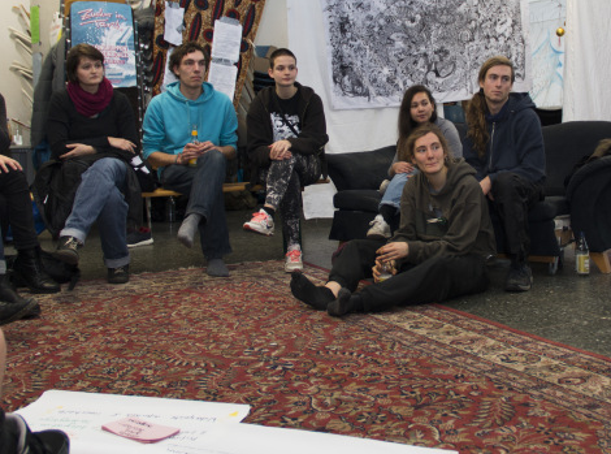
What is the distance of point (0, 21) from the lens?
22.8 ft

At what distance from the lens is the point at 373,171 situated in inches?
179

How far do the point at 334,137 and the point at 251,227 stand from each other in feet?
7.03

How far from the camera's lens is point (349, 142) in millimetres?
5593

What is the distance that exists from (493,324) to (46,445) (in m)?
1.89

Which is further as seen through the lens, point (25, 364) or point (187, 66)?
point (187, 66)

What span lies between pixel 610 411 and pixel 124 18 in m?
4.37

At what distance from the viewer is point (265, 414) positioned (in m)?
1.73

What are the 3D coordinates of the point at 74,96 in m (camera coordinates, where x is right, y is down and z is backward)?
(-1.27, -0.71, -3.79)

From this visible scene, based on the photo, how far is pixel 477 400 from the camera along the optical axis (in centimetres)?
182

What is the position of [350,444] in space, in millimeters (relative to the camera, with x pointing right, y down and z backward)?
(93, 454, -1475)

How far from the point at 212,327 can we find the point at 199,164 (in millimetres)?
1360

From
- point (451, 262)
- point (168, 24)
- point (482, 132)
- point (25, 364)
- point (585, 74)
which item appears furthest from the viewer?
point (585, 74)

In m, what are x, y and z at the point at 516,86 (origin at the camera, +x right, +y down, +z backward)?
(1.83, -1.22, -6.10)

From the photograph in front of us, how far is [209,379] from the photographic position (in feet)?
6.69

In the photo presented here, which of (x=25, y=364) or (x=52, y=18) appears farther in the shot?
(x=52, y=18)

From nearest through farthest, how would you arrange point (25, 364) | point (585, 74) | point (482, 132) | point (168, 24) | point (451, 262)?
1. point (25, 364)
2. point (451, 262)
3. point (482, 132)
4. point (168, 24)
5. point (585, 74)

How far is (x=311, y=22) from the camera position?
5382 mm

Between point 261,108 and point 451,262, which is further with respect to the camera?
point 261,108

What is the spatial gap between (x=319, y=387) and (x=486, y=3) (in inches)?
191

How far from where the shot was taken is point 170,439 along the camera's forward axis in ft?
4.89

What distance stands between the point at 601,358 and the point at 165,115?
2709mm

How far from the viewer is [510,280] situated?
3.26m
